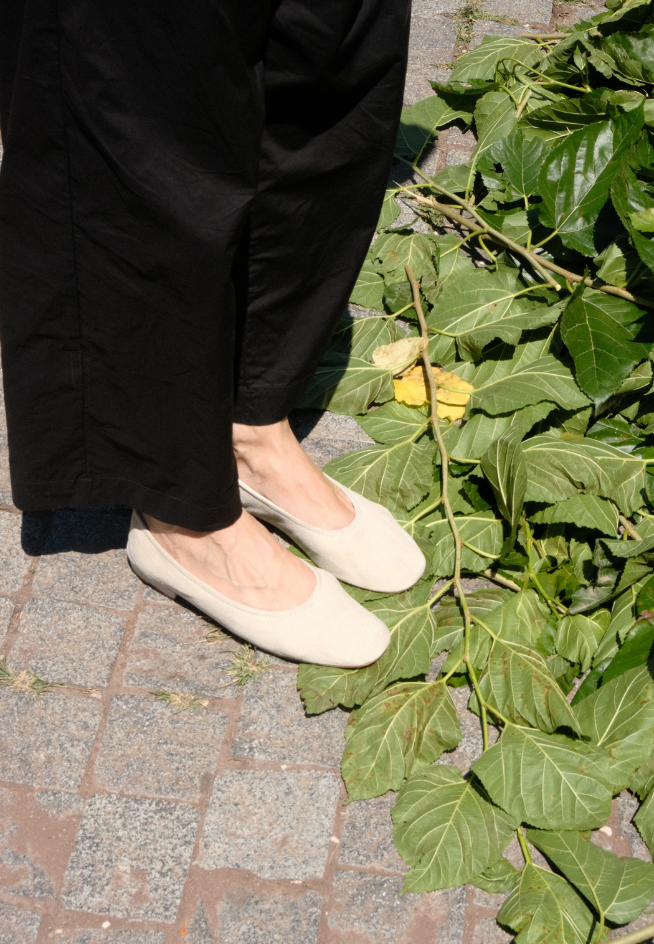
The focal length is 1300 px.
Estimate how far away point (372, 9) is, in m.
0.982
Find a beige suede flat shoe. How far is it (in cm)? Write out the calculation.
Position in the image: (271, 629)
Endpoints: (127, 555), (382, 651)
Size in pixels = √((382 − 127)² + (651 − 555)²) = 272 px
Physical size ≈ 24.0 cm
Distance = focal length × physical size ÷ size in pixels = 1300 × 24.0 ÷ 272 = 114.7 cm
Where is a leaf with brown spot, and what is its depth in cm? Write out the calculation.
Position in the image: (397, 736)
Endpoints: (345, 783), (448, 691)
Size in pixels = √((448 − 345)² + (783 − 691)²) = 138 px
Physical size ≈ 11.7 cm
Distance = focal length × physical size ÷ size in pixels = 1300 × 11.7 ÷ 138 = 110.2 cm
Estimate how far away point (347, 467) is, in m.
1.289
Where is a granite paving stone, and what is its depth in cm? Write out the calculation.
Position in the image: (270, 823)
Endpoints: (202, 836), (334, 810)
Size in pixels = √((334 − 202)² + (836 − 810)²) = 135 px
Physical size ≈ 11.1 cm
Distance = focal length × physical size ÷ size in pixels = 1300 × 11.1 ÷ 135 = 106.9 cm
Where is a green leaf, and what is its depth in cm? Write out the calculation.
Position in the image: (388, 665)
Endpoints: (308, 713), (431, 610)
Size in pixels = √((431 − 308)² + (713 − 610)²) = 160 px
Physical size ≈ 14.2 cm
Distance = focal length × physical size ÷ size in pixels = 1300 × 14.2 ÷ 160 = 115.4 cm
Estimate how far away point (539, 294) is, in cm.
138.8
